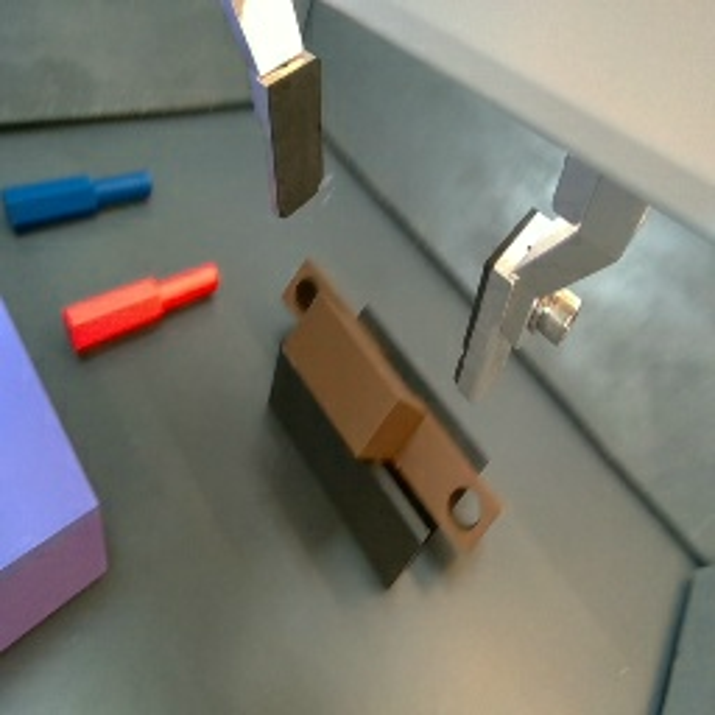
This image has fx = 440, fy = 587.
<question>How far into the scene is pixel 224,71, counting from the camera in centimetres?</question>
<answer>Pixel 224,71 is at a depth of 47.3 cm.</answer>
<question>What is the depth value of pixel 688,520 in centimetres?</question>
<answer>Measured from the camera, pixel 688,520 is 35.4 cm away.</answer>
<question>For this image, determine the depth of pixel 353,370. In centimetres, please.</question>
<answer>Seen from the camera, pixel 353,370 lies at a depth of 21.4 cm.</answer>
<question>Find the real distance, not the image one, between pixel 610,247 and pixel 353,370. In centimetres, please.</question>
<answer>distance from pixel 610,247 to pixel 353,370 is roughly 13.8 cm</answer>
